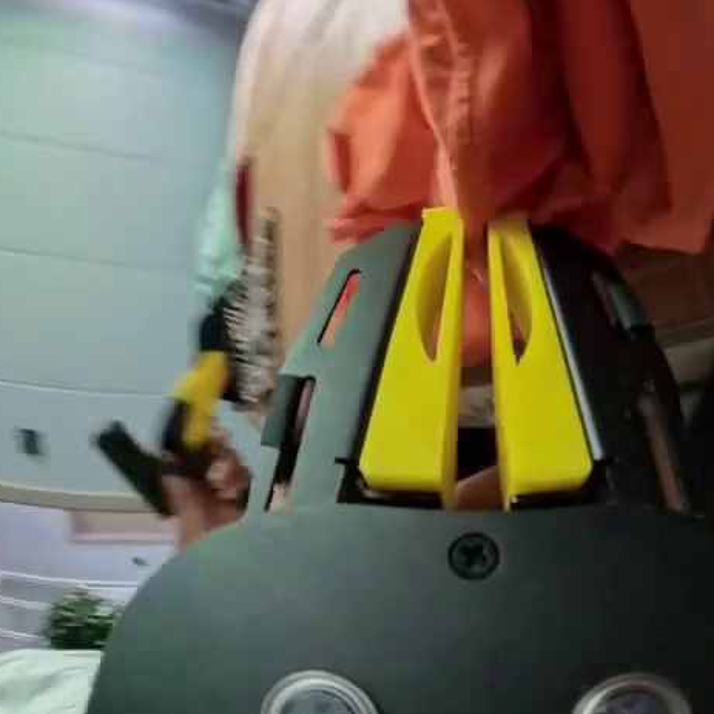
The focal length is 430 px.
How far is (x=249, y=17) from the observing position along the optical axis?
204.7cm

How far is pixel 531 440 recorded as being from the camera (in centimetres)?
6.7

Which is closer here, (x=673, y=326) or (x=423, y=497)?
(x=423, y=497)

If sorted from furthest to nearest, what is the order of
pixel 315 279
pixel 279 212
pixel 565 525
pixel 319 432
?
pixel 279 212
pixel 315 279
pixel 319 432
pixel 565 525

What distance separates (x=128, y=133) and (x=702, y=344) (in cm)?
240.3

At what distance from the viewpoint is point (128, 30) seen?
6.052ft

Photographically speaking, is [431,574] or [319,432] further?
[319,432]

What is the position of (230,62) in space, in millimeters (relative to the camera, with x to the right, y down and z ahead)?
(-840, -1591, 2096)

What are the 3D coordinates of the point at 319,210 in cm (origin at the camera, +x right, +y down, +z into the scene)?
(-6.2, -21.4, 63.0)

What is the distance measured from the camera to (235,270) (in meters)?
1.131

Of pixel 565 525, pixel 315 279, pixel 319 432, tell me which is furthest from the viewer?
pixel 315 279

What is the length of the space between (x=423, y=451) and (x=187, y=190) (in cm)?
224.0

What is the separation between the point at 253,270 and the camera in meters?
0.966

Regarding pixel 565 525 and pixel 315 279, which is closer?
pixel 565 525

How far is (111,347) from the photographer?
180.2 cm

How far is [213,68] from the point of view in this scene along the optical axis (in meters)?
2.053

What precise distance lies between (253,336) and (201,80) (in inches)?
74.53

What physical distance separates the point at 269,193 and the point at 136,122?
152.4cm

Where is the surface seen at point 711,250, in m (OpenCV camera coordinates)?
(0.170, -0.043, 0.156)

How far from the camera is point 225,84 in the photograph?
2.086m

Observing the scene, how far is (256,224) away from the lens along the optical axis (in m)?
1.060

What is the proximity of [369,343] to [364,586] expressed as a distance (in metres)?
0.045

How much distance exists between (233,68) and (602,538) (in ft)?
8.994
